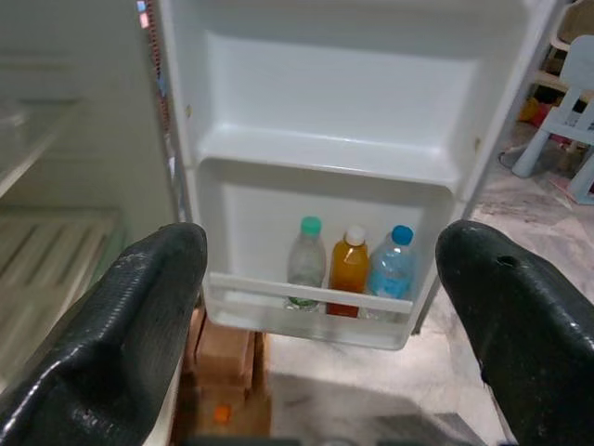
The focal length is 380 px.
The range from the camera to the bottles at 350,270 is 22.3 inches.
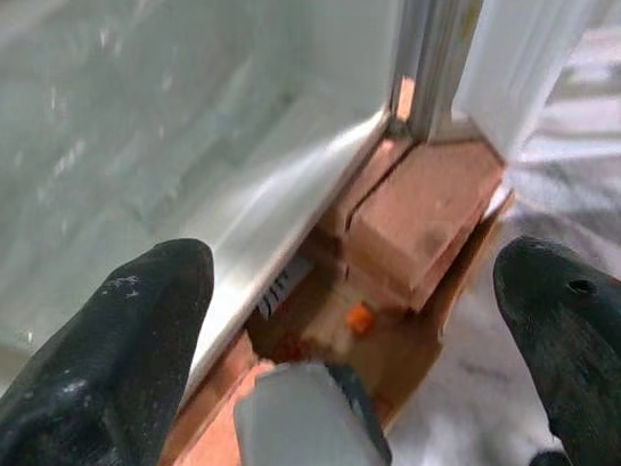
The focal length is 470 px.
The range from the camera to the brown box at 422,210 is 18.3 inches.
